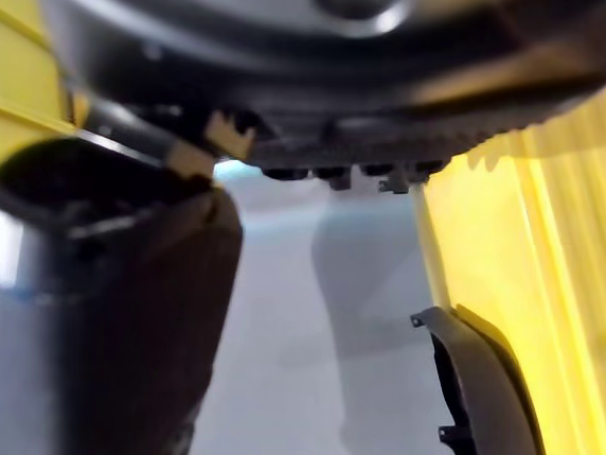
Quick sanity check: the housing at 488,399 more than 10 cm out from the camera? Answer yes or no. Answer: yes
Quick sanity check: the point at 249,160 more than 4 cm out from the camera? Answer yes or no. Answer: yes
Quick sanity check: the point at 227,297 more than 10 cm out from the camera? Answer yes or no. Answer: no
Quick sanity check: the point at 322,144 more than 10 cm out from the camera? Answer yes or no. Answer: no
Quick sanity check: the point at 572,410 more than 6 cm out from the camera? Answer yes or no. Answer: yes
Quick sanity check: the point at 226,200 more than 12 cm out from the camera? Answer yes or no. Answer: no
